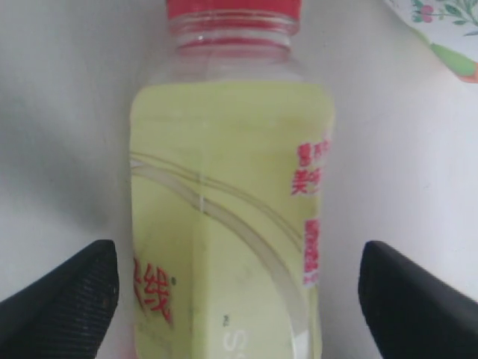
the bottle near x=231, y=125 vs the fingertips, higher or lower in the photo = higher
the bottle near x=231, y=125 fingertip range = 2.1 in
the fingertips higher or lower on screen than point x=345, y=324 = higher
